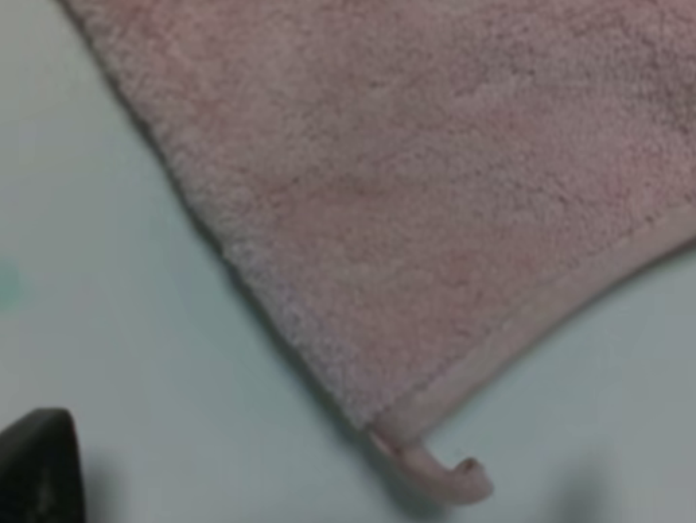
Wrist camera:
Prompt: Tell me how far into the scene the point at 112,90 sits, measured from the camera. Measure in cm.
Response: 14.4

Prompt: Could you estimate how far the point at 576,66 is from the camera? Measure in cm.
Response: 14.5

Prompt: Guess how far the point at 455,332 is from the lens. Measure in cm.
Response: 13.9

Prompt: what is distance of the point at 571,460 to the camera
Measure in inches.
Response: 6.7

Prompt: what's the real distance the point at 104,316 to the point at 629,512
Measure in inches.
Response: 4.5

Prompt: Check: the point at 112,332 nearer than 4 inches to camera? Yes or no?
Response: No.

